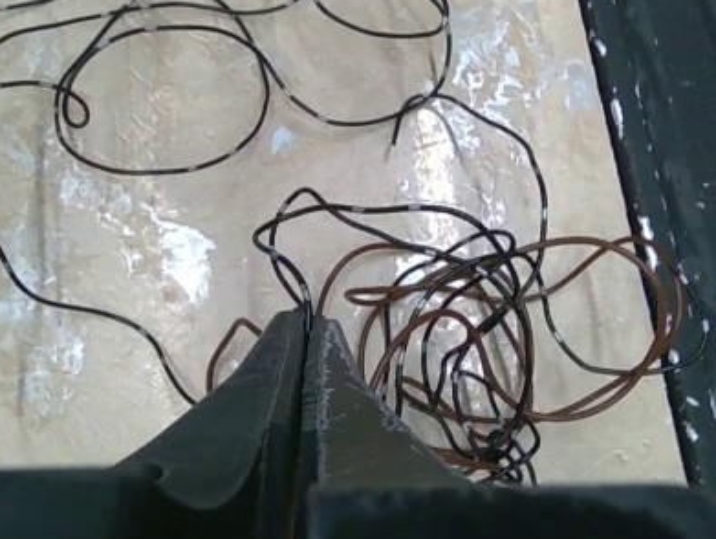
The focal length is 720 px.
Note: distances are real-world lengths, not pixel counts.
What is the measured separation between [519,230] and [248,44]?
0.107 meters

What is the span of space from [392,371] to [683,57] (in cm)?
14.4

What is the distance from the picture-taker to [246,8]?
9.26 inches

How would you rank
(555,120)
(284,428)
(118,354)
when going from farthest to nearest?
(555,120)
(118,354)
(284,428)

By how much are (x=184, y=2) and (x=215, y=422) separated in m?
0.184

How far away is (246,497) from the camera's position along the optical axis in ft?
0.206

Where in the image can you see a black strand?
[281,253]

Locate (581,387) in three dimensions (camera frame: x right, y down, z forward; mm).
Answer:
(67, 35, 217)

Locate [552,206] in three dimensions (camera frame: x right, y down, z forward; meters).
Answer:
(0.062, -0.020, 0.228)

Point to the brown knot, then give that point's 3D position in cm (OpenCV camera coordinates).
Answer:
[482,341], at (3.7, 2.2, 21.8)

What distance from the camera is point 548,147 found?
0.761ft

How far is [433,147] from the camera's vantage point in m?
0.230

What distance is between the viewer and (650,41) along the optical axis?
0.239 m

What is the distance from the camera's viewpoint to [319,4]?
0.237 metres

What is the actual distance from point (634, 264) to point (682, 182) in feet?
0.105

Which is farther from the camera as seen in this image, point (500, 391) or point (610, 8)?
point (610, 8)

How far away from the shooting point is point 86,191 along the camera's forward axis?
0.219 metres

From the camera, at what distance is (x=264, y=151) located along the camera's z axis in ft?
0.741

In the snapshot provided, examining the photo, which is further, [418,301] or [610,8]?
[610,8]
